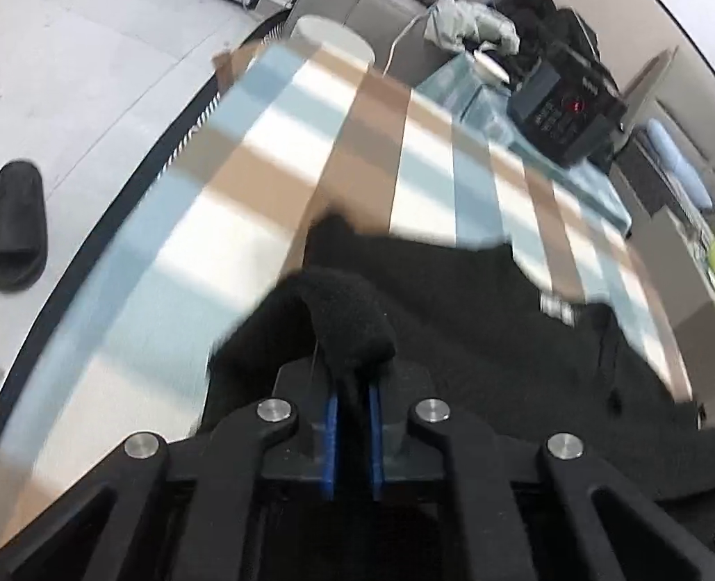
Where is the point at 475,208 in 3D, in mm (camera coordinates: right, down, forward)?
(135, -91, 468)

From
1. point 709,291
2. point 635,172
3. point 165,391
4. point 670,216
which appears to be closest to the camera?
point 165,391

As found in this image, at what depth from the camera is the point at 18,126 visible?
0.77m

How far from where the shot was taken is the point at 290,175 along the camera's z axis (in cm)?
34.2

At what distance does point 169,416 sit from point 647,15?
10.452ft

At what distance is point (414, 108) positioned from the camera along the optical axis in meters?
0.55

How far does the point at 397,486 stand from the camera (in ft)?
0.23

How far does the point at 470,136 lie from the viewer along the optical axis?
59.4 cm

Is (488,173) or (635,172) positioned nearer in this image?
(488,173)

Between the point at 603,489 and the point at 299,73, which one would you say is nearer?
the point at 603,489

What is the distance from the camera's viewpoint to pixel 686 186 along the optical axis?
219.5 centimetres

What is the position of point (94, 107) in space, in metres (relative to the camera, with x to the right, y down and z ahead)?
(-0.743, -0.482, 0.948)

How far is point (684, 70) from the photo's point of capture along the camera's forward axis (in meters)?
2.08

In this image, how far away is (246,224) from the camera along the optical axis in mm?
290

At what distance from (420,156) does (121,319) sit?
0.37 metres

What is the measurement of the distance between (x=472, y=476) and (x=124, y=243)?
237mm

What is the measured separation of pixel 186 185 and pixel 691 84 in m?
3.47

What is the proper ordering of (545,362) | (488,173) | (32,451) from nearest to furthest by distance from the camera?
(32,451) → (545,362) → (488,173)

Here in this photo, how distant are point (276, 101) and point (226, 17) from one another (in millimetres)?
1638

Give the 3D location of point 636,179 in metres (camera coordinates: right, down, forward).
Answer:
(1.892, -0.667, 2.361)

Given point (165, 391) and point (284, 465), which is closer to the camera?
point (284, 465)

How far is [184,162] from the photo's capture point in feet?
0.95

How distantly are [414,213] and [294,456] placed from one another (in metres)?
0.34
